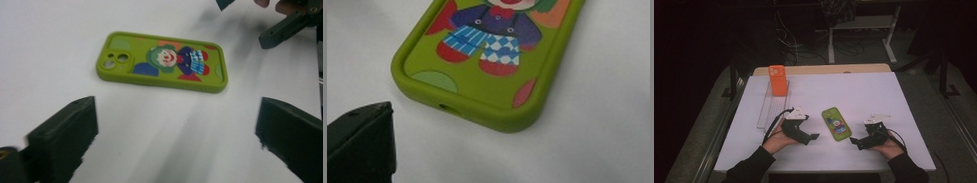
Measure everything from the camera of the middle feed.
Tell me how far into the scene the spot at (x=422, y=69) sits, measured from the camera.
Answer:
14.9 centimetres.
If I'm looking through this camera, how far away is the case @ (x=504, y=26)?
Answer:
15.4 centimetres.
Using depth, how far is the spot at (x=626, y=27) from the case @ (x=504, y=26)?
Answer:
6.5 centimetres.
Depth estimate for the spot at (x=464, y=116), please.
Answer:
14.0 centimetres.
What is the distance between the camera and the spot at (x=594, y=3)?
Answer:
16.6 centimetres.
How far does the spot at (x=415, y=161) lie from the point of view of this shot?
Answer:
13.8 centimetres.
